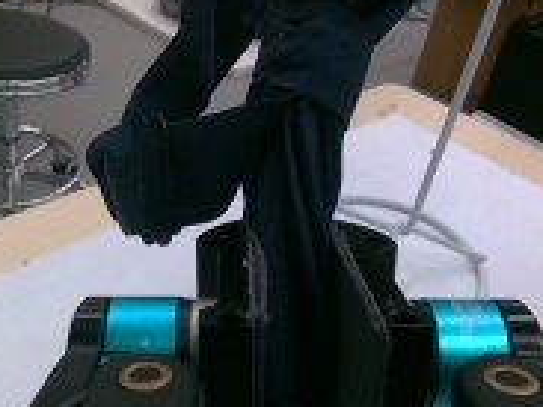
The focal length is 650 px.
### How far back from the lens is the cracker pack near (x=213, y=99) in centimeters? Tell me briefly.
The camera can't see the cracker pack from here.

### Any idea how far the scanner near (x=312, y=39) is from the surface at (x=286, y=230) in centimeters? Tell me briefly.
I can't find the scanner in this picture.

